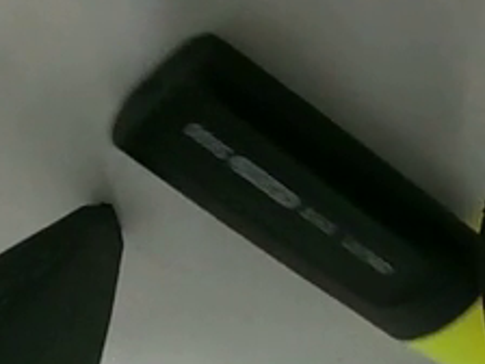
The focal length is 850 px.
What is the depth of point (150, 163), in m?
0.133
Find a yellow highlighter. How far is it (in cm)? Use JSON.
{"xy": [213, 124], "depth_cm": 13.0}
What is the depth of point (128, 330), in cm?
17.0
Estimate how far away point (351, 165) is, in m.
0.142
